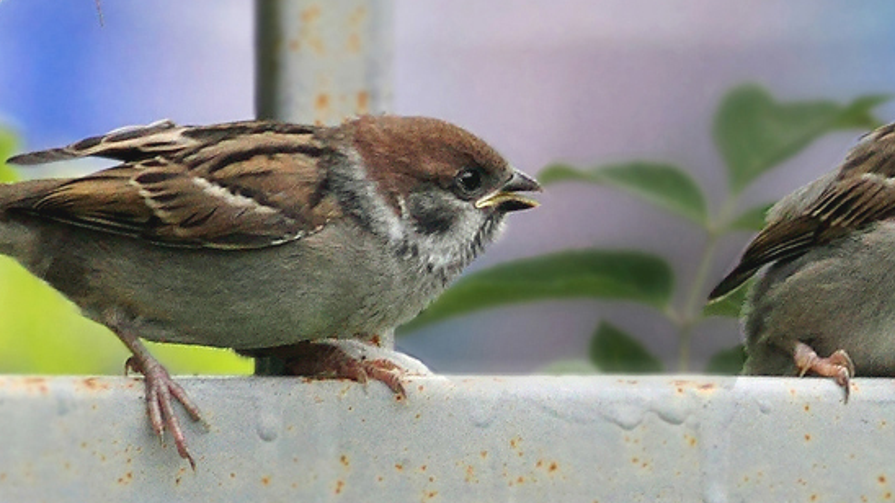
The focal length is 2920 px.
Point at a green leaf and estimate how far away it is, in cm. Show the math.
Position in the image: (556, 281)
Opposite edges: (402, 327), (670, 268)
Size in the image = √((670 − 402)² + (327 − 268)²) = 274 px
Actual size ≈ 5.5 cm
Distance = focal length × actual size ÷ size in the image = 2920 × 5.5 ÷ 274 = 58.6 cm
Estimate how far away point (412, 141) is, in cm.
53.1
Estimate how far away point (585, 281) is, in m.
0.587
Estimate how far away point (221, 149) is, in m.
0.534
